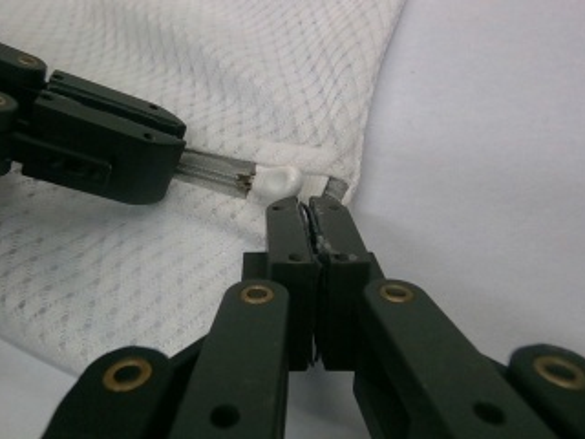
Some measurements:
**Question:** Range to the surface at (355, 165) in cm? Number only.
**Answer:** 13.1

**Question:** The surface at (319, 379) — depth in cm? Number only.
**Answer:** 10.9

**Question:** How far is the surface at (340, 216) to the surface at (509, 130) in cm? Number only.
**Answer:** 7.3

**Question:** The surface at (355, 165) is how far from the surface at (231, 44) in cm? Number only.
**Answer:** 8.2

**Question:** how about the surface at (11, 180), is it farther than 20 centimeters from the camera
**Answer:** No.

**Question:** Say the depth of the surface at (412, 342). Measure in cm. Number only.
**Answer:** 5.9

